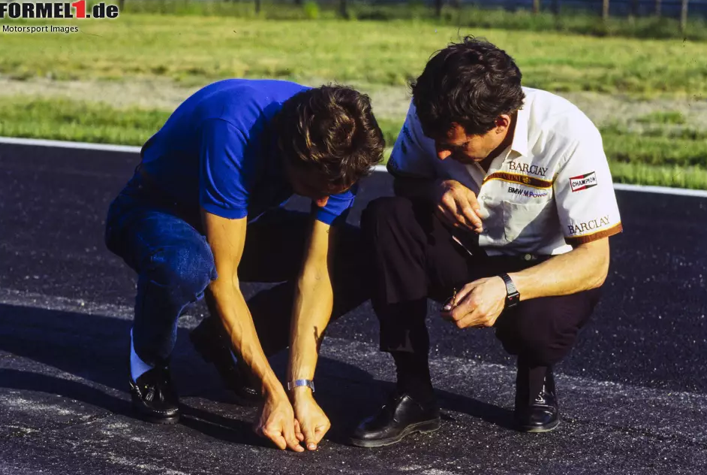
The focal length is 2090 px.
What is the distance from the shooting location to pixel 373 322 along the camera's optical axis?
985 centimetres

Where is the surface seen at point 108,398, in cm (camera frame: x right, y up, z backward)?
(-89, -59, -761)

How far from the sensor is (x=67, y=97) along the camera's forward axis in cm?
2802

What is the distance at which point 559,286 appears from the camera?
22.2ft

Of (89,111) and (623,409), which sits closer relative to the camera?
(623,409)

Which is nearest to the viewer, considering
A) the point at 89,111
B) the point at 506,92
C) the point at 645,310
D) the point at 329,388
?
the point at 506,92

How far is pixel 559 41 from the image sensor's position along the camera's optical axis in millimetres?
40098

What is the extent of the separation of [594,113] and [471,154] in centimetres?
1852

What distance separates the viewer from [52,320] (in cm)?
945

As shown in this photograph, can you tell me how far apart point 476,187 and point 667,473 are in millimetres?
1292

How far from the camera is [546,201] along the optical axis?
6911 mm

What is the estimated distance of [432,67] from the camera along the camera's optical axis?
21.5 feet

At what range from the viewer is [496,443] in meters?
6.95

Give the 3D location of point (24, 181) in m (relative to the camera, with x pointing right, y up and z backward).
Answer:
(-2.53, 0.43, -16.12)

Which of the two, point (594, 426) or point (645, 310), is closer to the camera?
point (594, 426)

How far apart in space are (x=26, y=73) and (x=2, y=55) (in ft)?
13.6

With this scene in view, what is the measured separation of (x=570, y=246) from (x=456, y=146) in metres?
0.80

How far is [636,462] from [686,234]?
6.90 meters

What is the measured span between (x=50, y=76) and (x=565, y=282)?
26.1m

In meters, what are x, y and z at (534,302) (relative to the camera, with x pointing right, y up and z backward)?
(0.59, -0.21, -6.83)

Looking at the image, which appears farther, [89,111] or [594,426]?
[89,111]

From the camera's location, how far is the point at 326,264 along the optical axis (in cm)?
718

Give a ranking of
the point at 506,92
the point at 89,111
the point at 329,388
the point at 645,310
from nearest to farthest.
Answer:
the point at 506,92 → the point at 329,388 → the point at 645,310 → the point at 89,111
